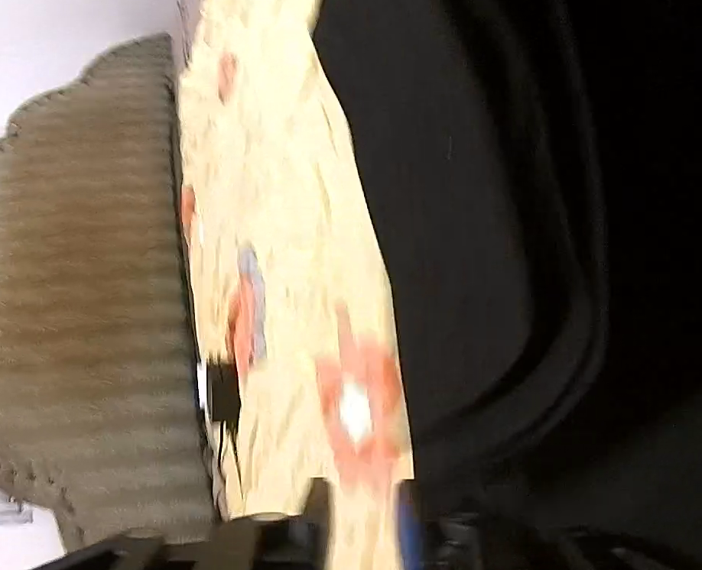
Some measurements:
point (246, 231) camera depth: 51.0 cm
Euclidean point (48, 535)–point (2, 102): 149.5 cm
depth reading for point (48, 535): 90.6 cm
